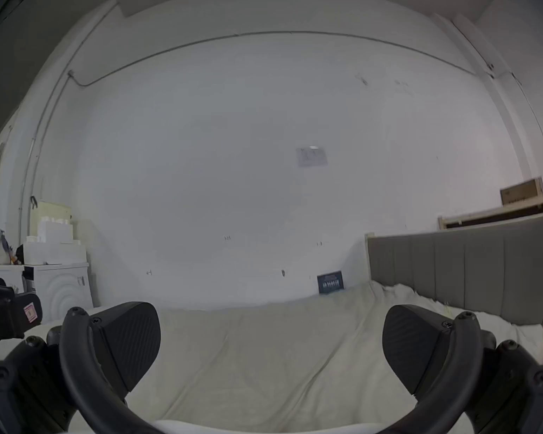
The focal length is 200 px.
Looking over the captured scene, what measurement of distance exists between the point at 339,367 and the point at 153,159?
1719 mm

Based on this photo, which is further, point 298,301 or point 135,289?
point 135,289

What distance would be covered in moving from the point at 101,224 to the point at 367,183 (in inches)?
86.80

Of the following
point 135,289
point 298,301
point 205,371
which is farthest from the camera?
point 135,289

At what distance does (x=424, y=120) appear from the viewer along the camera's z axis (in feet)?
4.973

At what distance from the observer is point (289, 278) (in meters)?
1.283

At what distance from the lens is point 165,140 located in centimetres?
140.5

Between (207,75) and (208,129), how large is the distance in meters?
0.665

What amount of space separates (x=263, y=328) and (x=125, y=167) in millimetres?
1613

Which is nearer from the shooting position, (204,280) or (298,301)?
(298,301)

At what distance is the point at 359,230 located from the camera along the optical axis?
1339 mm

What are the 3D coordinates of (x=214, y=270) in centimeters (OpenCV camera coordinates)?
(-38.2, 35.9, 127.8)

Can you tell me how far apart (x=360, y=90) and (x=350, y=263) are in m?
1.579

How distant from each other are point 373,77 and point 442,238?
1.904 meters

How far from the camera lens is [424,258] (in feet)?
2.149

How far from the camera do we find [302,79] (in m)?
1.522

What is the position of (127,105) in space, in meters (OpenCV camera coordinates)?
(-1.469, -1.110, 1.464)

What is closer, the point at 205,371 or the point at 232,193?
the point at 205,371

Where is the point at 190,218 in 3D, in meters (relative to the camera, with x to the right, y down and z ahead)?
(-0.564, 0.012, 1.325)

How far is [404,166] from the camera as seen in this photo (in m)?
1.426

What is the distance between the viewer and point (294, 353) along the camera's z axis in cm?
55.3

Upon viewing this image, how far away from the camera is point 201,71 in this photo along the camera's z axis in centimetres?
152.4

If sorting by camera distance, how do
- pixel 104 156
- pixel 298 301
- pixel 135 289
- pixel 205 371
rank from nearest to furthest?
1. pixel 205 371
2. pixel 298 301
3. pixel 135 289
4. pixel 104 156
